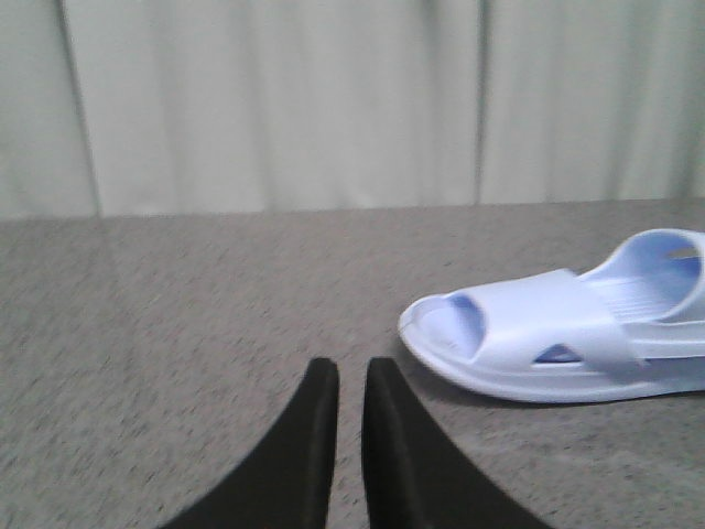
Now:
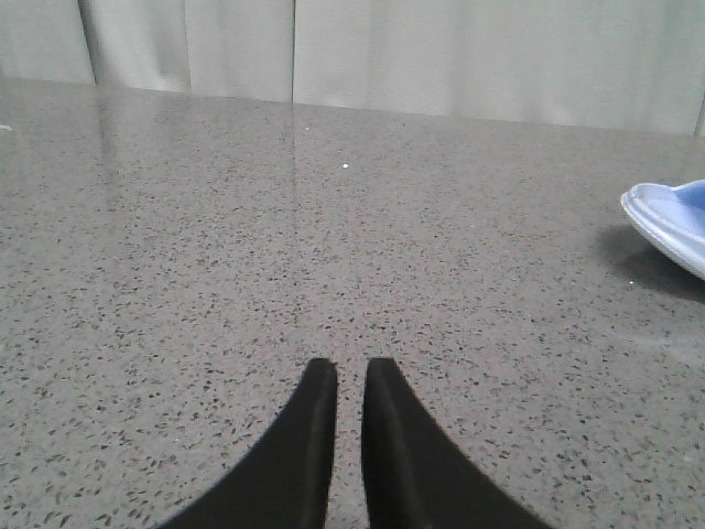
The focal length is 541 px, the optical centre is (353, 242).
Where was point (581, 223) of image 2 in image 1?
[378, 332]
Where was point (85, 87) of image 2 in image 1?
out of view
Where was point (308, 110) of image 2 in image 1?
[118, 224]
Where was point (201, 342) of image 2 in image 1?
out of view
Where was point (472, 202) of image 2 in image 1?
[282, 324]
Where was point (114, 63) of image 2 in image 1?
out of view
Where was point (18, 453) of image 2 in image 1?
out of view
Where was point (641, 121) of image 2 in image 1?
[433, 197]
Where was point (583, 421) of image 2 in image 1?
out of view
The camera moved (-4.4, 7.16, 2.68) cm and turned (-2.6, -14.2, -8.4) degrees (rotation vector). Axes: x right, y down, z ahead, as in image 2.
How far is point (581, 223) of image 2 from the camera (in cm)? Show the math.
In image 1: (378, 332)
Lens distortion: small
Without the rotation = (378, 332) rotated by (2.6, 14.2, 8.4) degrees = (503, 323)
Parallax in y = 323 - 223 = 100 px
Pixels from centre = 323 - 242 = 81 px
Depth = (focal length · move down - pixels from centre · move ahead) / parallax = (541 · 7.16 - 81 · 2.68) / 100 = (3873.56 - 217.08) / 100 = 3656.48 / 100 = 36.6 cm
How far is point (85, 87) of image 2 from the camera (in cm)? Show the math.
In image 1: out of view, so can't triangulate
Depth by eye ≈ 62.6 cm
